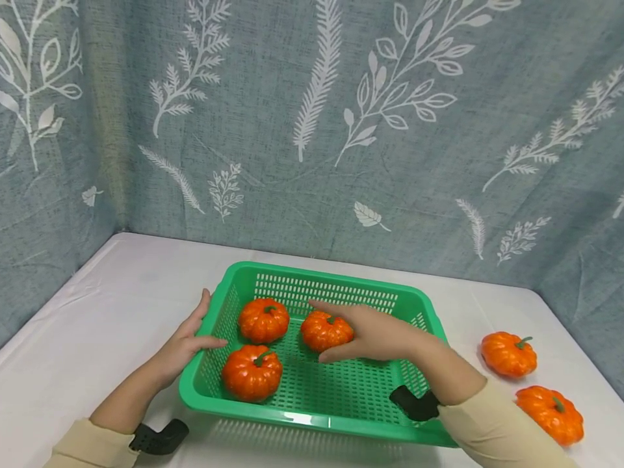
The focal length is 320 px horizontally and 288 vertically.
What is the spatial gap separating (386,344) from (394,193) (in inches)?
14.82

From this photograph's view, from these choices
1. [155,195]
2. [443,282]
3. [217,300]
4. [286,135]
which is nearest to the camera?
[217,300]

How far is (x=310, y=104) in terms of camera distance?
1.731ft

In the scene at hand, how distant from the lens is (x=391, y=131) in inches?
22.54

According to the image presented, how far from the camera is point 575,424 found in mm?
467

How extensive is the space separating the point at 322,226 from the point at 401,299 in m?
0.234

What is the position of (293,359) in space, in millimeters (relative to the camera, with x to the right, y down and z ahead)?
(-29, 224, 515)

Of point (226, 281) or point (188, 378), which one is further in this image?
point (226, 281)

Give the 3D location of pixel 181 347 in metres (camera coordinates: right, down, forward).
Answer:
(-0.156, 0.151, 0.379)

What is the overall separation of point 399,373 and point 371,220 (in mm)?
324

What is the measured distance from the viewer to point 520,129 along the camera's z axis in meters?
0.563

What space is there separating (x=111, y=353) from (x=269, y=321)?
250mm

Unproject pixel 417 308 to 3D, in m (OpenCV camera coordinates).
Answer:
(0.179, 0.140, 0.555)

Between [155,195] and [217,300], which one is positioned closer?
[217,300]

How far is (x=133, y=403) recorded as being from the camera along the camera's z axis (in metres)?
0.340

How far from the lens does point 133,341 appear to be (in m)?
0.511

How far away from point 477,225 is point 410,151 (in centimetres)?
24.5

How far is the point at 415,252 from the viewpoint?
0.741 m

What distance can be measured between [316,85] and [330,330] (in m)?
0.435

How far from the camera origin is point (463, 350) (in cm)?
60.6

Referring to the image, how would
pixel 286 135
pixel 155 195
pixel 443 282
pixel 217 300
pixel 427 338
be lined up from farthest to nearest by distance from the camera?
1. pixel 443 282
2. pixel 155 195
3. pixel 286 135
4. pixel 217 300
5. pixel 427 338

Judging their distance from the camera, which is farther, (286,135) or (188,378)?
(286,135)

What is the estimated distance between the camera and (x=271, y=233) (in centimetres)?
70.8
